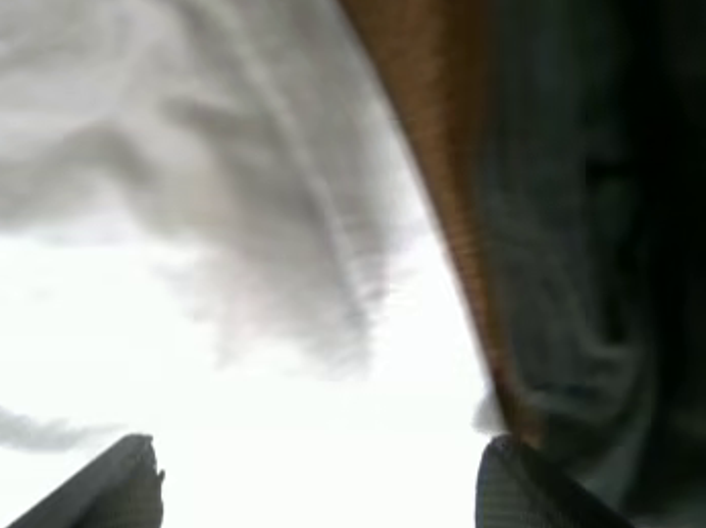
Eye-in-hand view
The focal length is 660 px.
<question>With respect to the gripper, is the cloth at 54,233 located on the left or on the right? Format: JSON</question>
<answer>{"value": "left"}</answer>
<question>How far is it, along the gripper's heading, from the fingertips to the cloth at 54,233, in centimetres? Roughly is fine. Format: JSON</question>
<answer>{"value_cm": 8}</answer>
